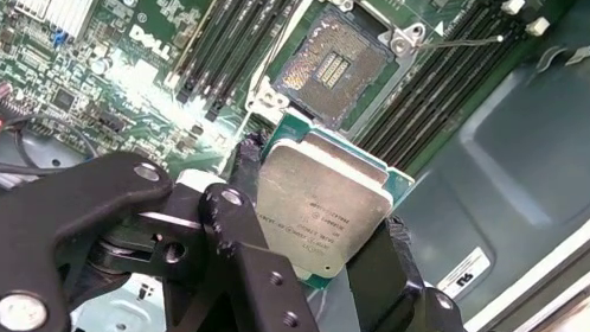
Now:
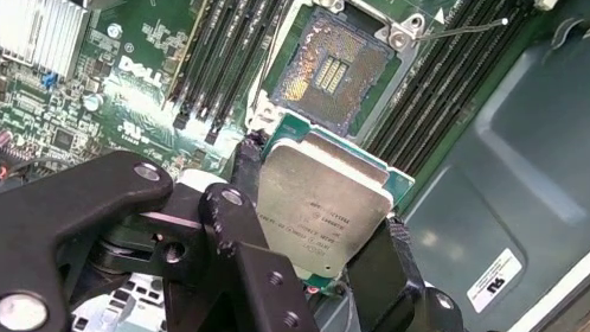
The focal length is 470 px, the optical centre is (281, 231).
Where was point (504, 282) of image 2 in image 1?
[472, 277]
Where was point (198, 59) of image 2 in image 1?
[208, 38]
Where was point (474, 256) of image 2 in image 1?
[447, 252]
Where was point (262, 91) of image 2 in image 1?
[265, 77]
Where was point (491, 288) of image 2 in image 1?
[460, 282]
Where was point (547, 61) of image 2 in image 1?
[531, 83]
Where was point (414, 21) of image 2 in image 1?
[415, 30]
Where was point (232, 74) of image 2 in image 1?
[239, 56]
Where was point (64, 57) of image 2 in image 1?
[77, 18]
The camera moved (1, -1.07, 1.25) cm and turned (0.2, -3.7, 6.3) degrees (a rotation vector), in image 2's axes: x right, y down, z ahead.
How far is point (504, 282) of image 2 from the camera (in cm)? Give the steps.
In image 1: (472, 277)
Lens distortion: small
Without the rotation = (472, 277) rotated by (-0.2, 3.7, -6.3) degrees = (513, 256)
Shift in y = 256 − 282 = -26 px
Pixels from centre = 256 − 231 = 25 px
Depth = (focal length × move down − pixels from centre × move ahead) / shift = (470 × (-1.07) − 25 × 1.25) / (-26) = (-502.9 − 31.25) / (-26) = -534.15 / (-26) = 20.5 cm
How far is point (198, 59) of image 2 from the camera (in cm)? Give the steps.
In image 1: (208, 38)
Lens distortion: small
Without the rotation = (208, 38) rotated by (-0.2, 3.7, -6.3) degrees = (218, 49)
Shift in x = 218 − 198 = 20 px
Pixels from centre = 218 − 281 = -63 px
Depth = (focal length × move right − pixels from centre × move ahead) / shift = (470 × 1 − (-63) × 1.25) / 20 = (470 − (-78.75)) / 20 = 548.75 / 20 = 27.4 cm
